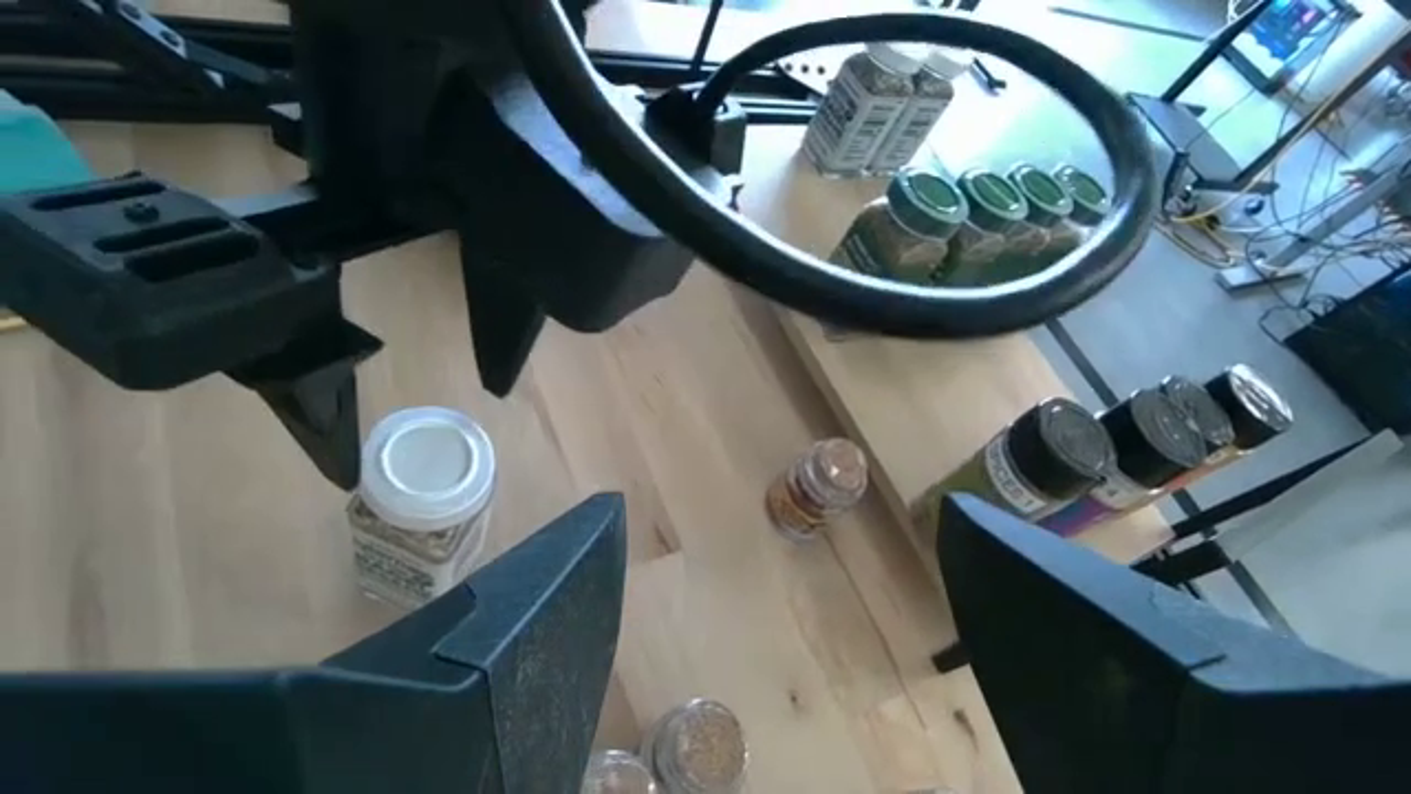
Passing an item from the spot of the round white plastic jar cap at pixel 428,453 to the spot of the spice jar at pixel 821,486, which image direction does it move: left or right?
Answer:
right
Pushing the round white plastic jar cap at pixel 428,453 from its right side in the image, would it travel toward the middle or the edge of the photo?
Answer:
the edge
